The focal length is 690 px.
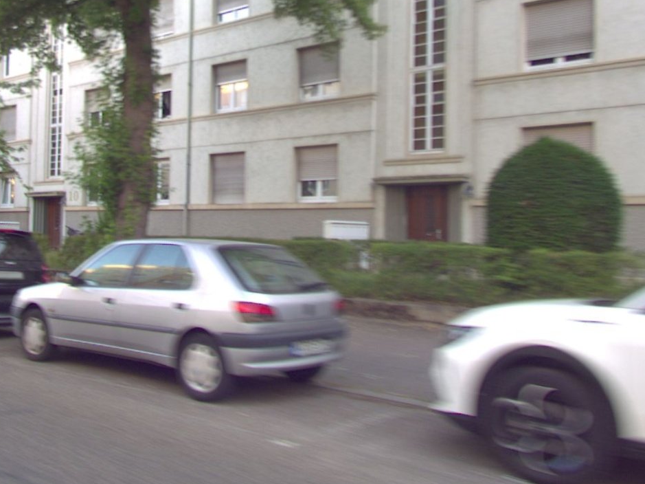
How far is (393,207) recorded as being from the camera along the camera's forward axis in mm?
19537

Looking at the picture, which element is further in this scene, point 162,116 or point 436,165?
point 436,165

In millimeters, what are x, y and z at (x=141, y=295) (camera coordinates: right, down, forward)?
(-1699, 496, 6309)

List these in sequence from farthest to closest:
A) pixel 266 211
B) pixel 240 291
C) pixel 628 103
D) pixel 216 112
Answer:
pixel 216 112, pixel 266 211, pixel 628 103, pixel 240 291

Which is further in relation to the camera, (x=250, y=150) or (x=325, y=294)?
(x=250, y=150)

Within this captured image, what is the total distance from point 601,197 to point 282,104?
12124mm

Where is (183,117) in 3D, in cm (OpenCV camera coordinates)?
(-492, -432, 2381)

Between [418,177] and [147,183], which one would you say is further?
[418,177]

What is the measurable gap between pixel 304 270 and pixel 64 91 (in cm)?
2488

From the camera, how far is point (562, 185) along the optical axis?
11064 mm

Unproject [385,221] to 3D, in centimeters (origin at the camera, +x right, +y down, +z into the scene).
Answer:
(169, -58, 1957)

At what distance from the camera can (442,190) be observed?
755 inches

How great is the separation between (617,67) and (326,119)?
7667mm

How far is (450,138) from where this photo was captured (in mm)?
18673

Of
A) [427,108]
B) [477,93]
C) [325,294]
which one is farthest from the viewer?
[427,108]

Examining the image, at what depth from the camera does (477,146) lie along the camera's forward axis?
711 inches

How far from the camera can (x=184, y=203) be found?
23.7 m

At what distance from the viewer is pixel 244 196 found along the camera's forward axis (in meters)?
22.5

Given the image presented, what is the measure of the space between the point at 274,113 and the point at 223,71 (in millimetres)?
2924

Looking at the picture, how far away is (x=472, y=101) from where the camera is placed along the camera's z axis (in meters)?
18.2

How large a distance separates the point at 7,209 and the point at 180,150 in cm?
1178

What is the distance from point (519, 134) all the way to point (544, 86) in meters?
1.22

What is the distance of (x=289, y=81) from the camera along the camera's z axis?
69.7 feet
